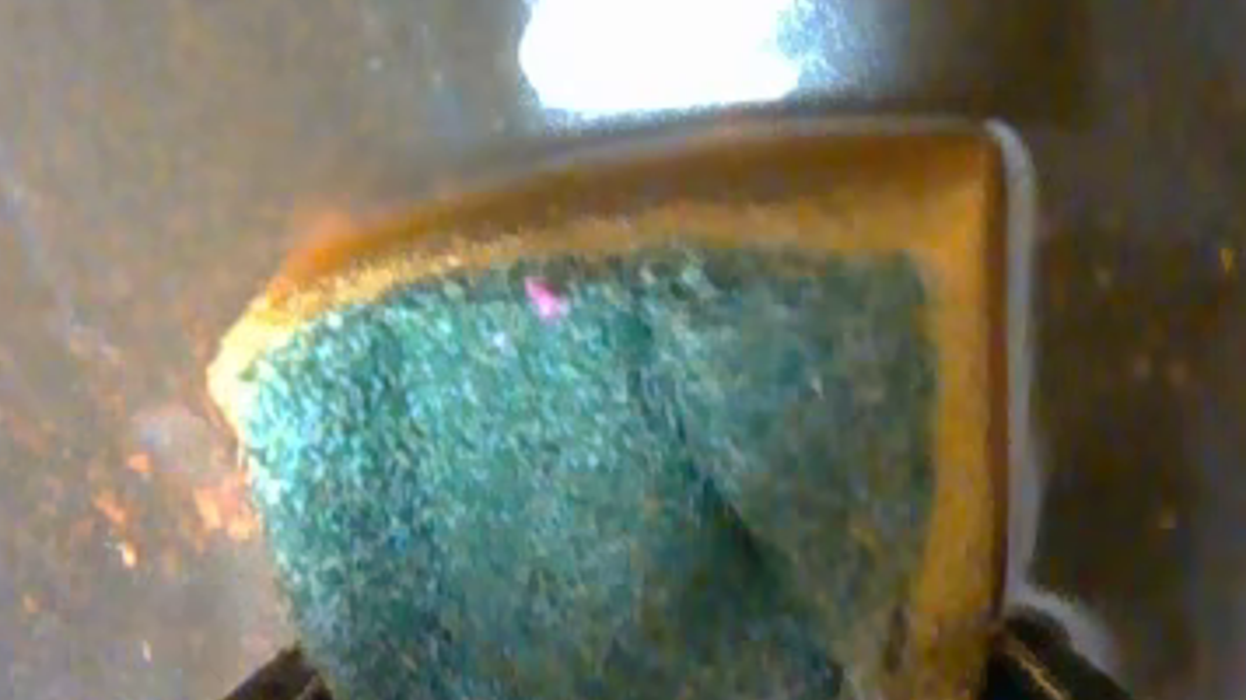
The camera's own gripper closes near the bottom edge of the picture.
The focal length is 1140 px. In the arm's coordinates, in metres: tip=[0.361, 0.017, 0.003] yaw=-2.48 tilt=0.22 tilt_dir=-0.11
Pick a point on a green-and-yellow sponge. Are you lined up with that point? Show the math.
Green-and-yellow sponge: at (614, 474)
Spot straight below the gripper: (673, 675)
Offset right in the picture ~ -0.002 m
Offset up in the picture ~ 0.025 m
Picture right, in the arm's axes = (cos(yaw), sin(yaw)) = (cos(-2.48), sin(-2.48)) = (-0.789, -0.614)
Picture up, in the arm's axes = (-sin(yaw), cos(yaw)) = (0.614, -0.789)
Move = offset right * picture right + offset up * picture up = -0.002 * (-0.789, -0.614) + 0.025 * (0.614, -0.789) = (0.017, -0.018) m
Target = tip + move = (0.361, 0.017) + (0.017, -0.018) = (0.378, -0.001) m
Length of the move = sqrt(0.017**2 + (-0.018)**2) = 0.025 m
Lined up (within 0.02 m)? 0.025 >= 0.02, so no
